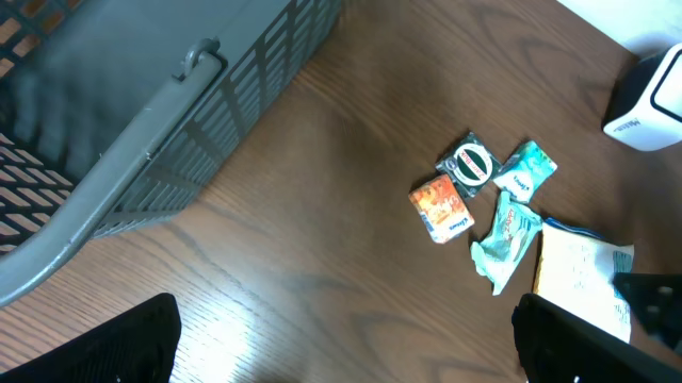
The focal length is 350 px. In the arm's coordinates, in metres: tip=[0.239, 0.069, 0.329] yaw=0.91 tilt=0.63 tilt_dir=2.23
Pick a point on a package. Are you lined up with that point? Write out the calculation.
Package: pixel (437, 200)
Where the gripper would land if lowered vertically: (294, 259)
Error right in the picture ≈ 0.172 m
Error up in the picture ≈ 0.073 m
Picture right, in the arm's axes = (cos(yaw), sin(yaw)) = (cos(0.91), sin(0.91)) = (0.614, 0.790)
Picture up, in the arm's axes = (-sin(yaw), cos(yaw)) = (-0.790, 0.614)
Move = error right × picture right + error up × picture up = 0.172 × (0.614, 0.790) + 0.073 × (-0.790, 0.614) = (0.048, 0.181) m
Target = tip + move = (0.239, 0.069) + (0.048, 0.181) = (0.287, 0.250) m
Length of the move = √(0.048² + 0.181²) = 0.187 m
Lined up (within 0.02 m)? 0.187 ≥ 0.02, so no
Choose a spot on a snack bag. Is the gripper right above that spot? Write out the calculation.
Snack bag: pixel (529, 168)
Where the gripper would land if lowered vertically: (294, 259)
Error right in the picture ≈ 0.299 m
Error up in the picture ≈ 0.117 m
Picture right, in the arm's axes = (cos(yaw), sin(yaw)) = (cos(0.91), sin(0.91)) = (0.614, 0.790)
Picture up, in the arm's axes = (-sin(yaw), cos(yaw)) = (-0.790, 0.614)
Move = error right × picture right + error up × picture up = 0.299 × (0.614, 0.790) + 0.117 × (-0.790, 0.614) = (0.091, 0.308) m
Target = tip + move = (0.239, 0.069) + (0.091, 0.308) = (0.330, 0.377) m
Length of the move = √(0.091² + 0.308²) = 0.321 m
Lined up (within 0.02 m)? 0.321 ≥ 0.02, so no
